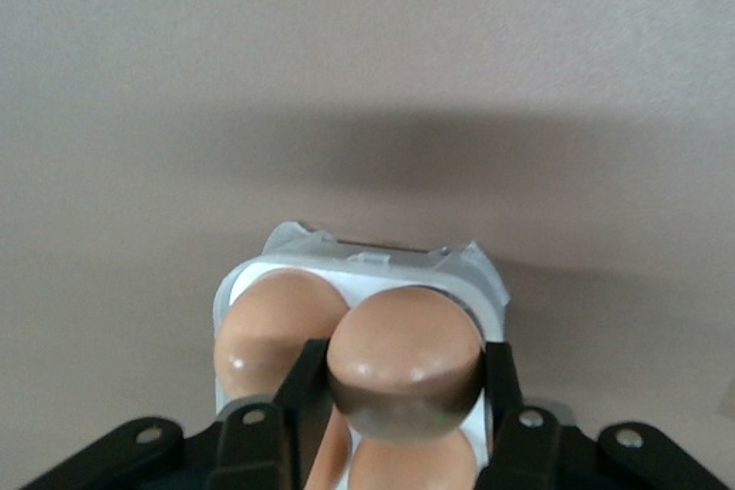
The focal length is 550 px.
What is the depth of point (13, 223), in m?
0.244
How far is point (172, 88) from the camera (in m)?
0.220
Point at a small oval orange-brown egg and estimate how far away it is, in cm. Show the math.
Pixel: (290, 306)
Opposite edges: (220, 381), (321, 278)
Span in pixels = √((321 - 220)² + (381 - 278)²) = 144 px
Physical span ≈ 4.3 cm
Distance = focal length × physical span / span in pixels = 550 × 4.3 / 144 = 16.4 cm
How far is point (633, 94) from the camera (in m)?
0.190
